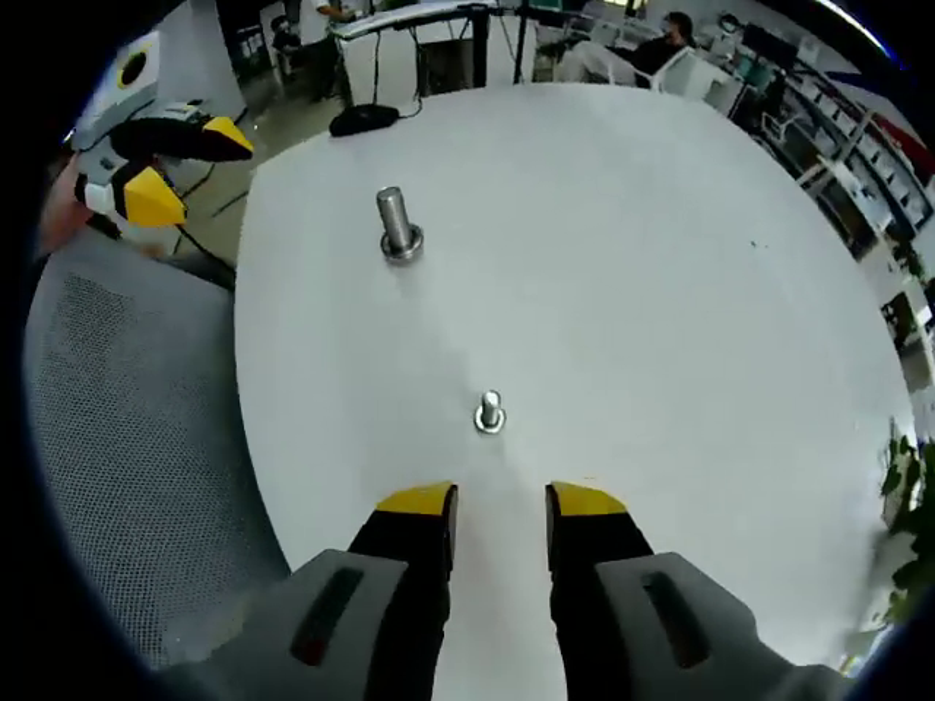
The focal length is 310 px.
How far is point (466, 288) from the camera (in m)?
0.240
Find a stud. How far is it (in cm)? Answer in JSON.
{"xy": [395, 222], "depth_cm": 21.0}
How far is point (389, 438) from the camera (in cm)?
19.4
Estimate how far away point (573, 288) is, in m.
0.241
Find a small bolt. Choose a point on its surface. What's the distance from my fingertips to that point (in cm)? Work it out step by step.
Where the fingertips would meet: at (514, 475), depth ≈ 12.8 cm
Small bolt: at (490, 414), depth ≈ 19.7 cm
Ahead = object depth - fingertip depth = 19.7 - 12.8 = 6.9 cm
Right of the fingertips ≈ -1.0 cm
Down from the fingertips ≈ -1.4 cm
Straight-line distance = √(ahead² + right² + down²) = √(6.9² + (-1.0)² + (-1.4)²) = 7.1 cm
